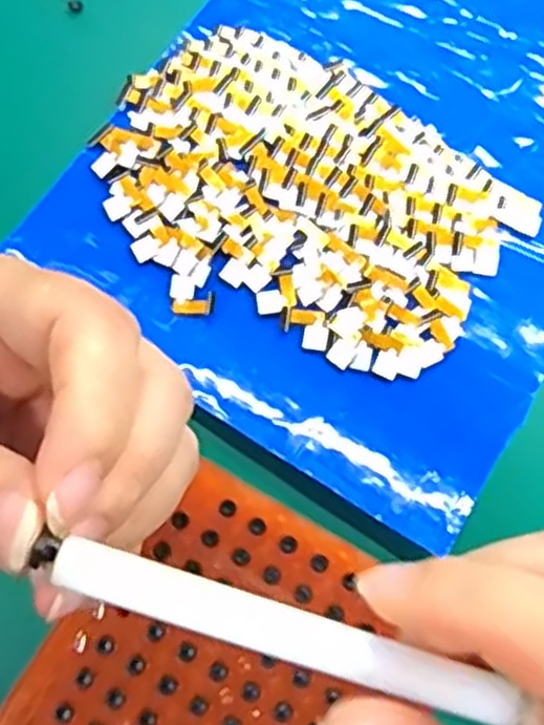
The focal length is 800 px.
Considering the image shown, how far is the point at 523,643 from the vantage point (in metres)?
0.123

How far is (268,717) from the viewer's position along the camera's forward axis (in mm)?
197

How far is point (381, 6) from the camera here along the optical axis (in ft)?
1.094

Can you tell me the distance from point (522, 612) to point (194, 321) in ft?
0.629

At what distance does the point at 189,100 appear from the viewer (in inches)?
12.49

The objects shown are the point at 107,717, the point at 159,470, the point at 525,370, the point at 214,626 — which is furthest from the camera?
the point at 525,370

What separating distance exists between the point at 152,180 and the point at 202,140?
0.087 feet

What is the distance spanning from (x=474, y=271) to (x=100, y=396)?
0.195 m

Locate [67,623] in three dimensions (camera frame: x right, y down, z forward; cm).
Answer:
(-4.9, 6.3, 19.9)

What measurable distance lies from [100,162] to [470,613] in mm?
239

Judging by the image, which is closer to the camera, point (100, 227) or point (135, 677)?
point (135, 677)

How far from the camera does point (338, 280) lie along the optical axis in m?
0.298

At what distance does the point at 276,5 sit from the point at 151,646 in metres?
0.258

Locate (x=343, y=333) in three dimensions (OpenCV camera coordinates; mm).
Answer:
(26, -11, 293)

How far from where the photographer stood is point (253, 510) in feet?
0.687

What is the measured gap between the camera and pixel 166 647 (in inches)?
7.85

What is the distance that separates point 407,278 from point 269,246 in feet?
0.174

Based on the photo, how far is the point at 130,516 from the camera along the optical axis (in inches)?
6.35

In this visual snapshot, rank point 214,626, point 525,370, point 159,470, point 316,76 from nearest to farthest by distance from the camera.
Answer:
point 214,626 < point 159,470 < point 525,370 < point 316,76

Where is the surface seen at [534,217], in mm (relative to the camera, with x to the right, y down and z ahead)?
(102, -56, 303)

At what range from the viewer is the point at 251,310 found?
29.8cm
